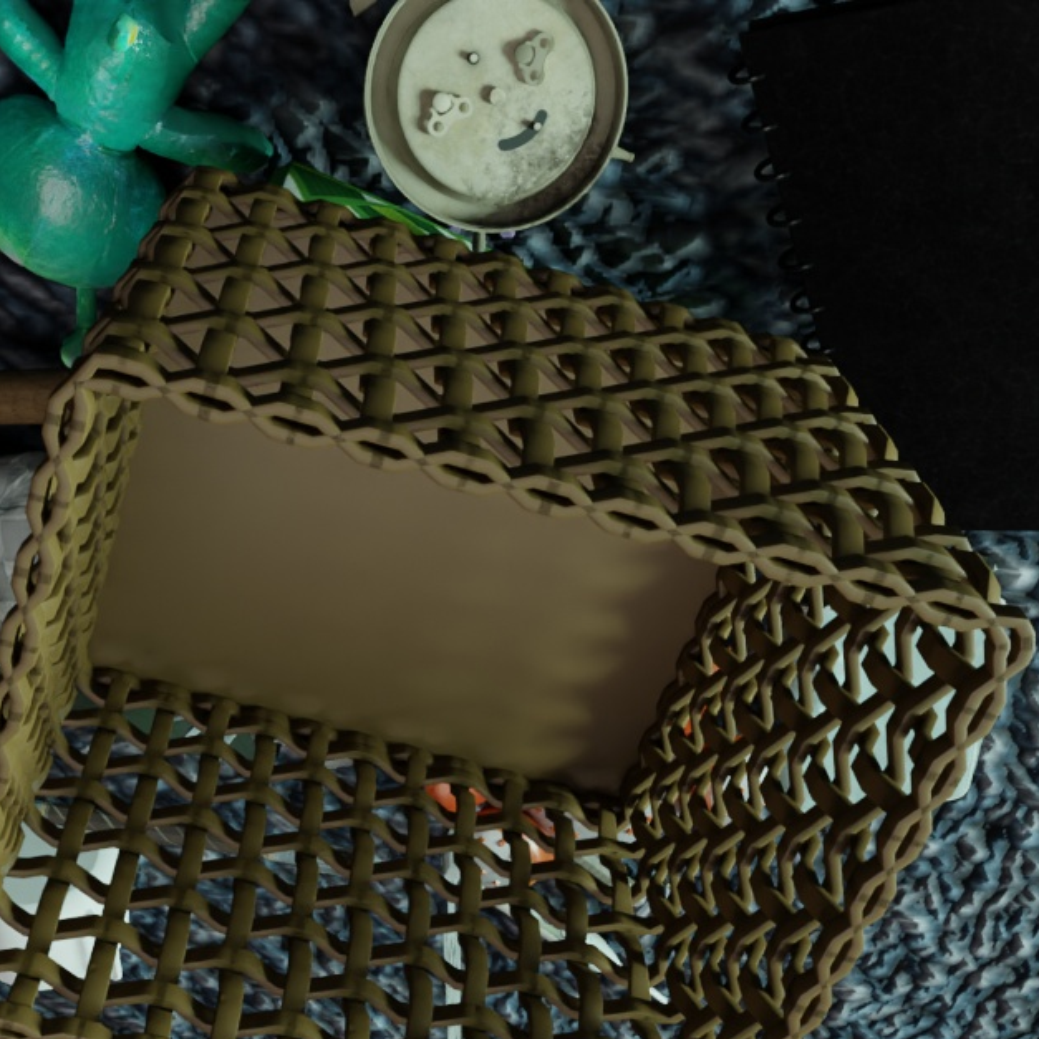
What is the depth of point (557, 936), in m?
0.896
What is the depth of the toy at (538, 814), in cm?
72.6
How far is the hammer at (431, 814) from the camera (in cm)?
79.8
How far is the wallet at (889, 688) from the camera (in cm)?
72.4
